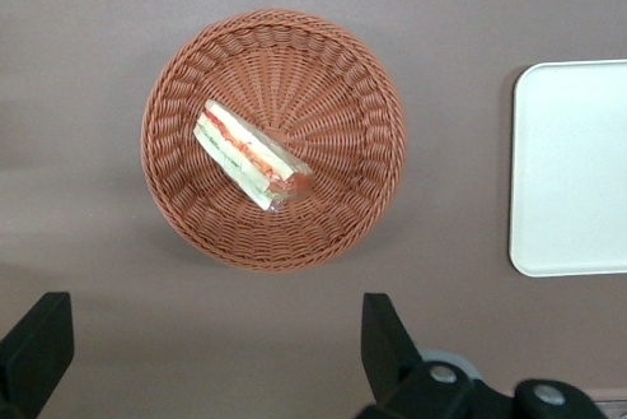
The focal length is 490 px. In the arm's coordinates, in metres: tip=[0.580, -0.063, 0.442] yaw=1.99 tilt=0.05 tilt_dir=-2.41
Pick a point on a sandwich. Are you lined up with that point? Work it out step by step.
Sandwich: pixel (252, 158)
Going straight down, the gripper lands at: (249, 155)
Offset right in the picture ~ 0.002 m
Offset up in the picture ~ -0.002 m
Picture right, in the arm's axes = (cos(yaw), sin(yaw)) = (cos(1.99), sin(1.99)) = (-0.407, 0.913)
Picture up, in the arm's axes = (-sin(yaw), cos(yaw)) = (-0.913, -0.407)
Move = offset right * picture right + offset up * picture up = 0.002 * (-0.407, 0.913) + (-0.002) * (-0.913, -0.407) = (0.001, 0.003) m
Goal = tip + move = (0.580, -0.063) + (0.001, 0.003) = (0.581, -0.060) m
Length of the move = sqrt(0.001**2 + 0.003**2) = 0.003 m
Lined up (within 0.02 m)? 0.003 < 0.02, so yes
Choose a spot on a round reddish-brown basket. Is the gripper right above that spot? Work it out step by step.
Round reddish-brown basket: pixel (355, 84)
Going straight down, the gripper lands at: (249, 155)
Offset right in the picture ~ 0.120 m
Offset up in the picture ~ 0.071 m
Picture right, in the arm's axes = (cos(yaw), sin(yaw)) = (cos(1.99), sin(1.99)) = (-0.407, 0.913)
Picture up, in the arm's axes = (-sin(yaw), cos(yaw)) = (-0.913, -0.407)
Move = offset right * picture right + offset up * picture up = 0.120 * (-0.407, 0.913) + 0.071 * (-0.913, -0.407) = (-0.114, 0.081) m
Goal = tip + move = (0.580, -0.063) + (-0.114, 0.081) = (0.466, 0.018) m
Length of the move = sqrt((-0.114)**2 + 0.081**2) = 0.140 m
Lined up (within 0.02 m)? 0.140 >= 0.02, so no
